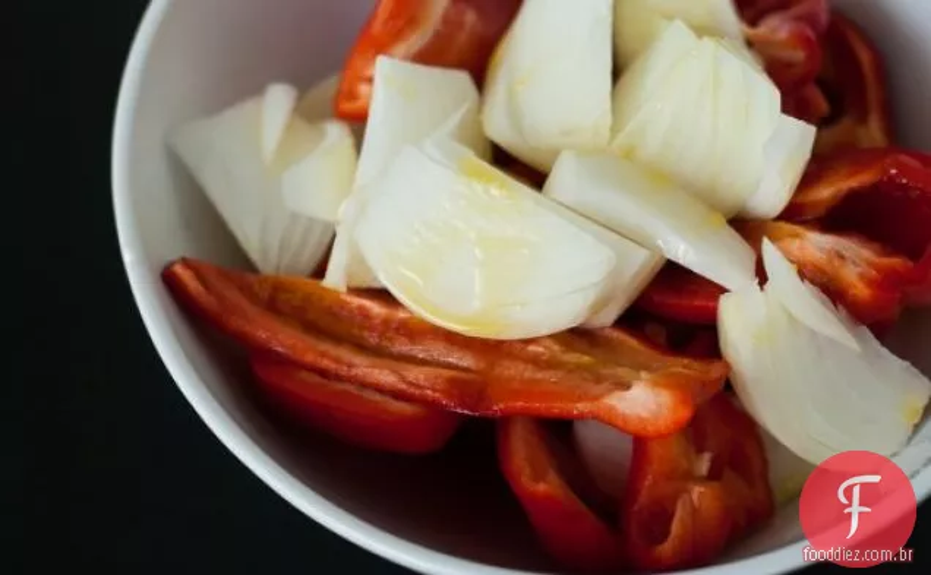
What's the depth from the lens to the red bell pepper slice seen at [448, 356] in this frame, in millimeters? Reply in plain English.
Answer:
The distance from the camera to the red bell pepper slice seen at [448, 356] is 357 millimeters.
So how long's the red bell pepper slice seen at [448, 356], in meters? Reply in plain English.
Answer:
The object referred to as the red bell pepper slice seen at [448, 356] is roughly 0.120 meters long.
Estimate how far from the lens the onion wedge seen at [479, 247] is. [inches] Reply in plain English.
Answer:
Along the camera's viewing axis, the onion wedge seen at [479, 247] is 13.6 inches out.
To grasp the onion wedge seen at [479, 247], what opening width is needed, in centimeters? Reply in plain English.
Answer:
The breadth of the onion wedge seen at [479, 247] is about 3.4 centimeters.
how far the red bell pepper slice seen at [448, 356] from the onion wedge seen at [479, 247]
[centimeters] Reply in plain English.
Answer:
The 3D distance between the red bell pepper slice seen at [448, 356] and the onion wedge seen at [479, 247] comes to 2.7 centimeters.
